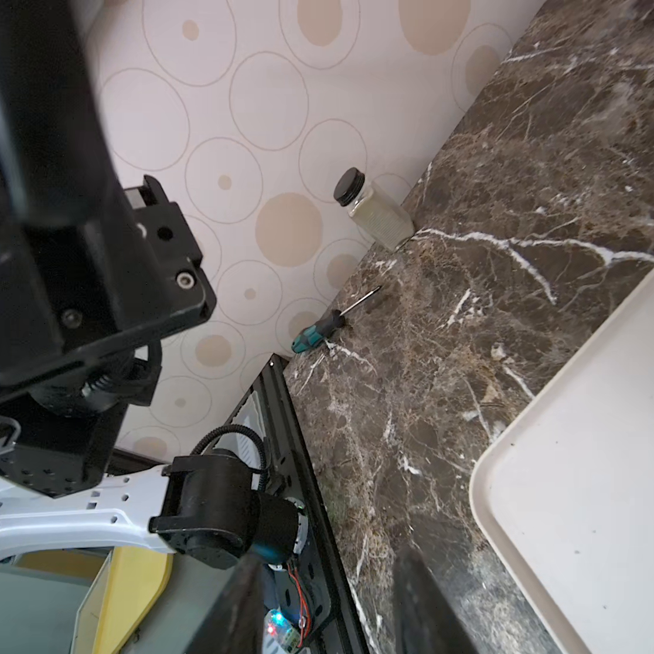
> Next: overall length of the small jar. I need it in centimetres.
11.0 centimetres
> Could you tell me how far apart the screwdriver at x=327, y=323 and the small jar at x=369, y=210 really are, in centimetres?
15.1 centimetres
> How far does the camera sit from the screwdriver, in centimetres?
54.6 centimetres
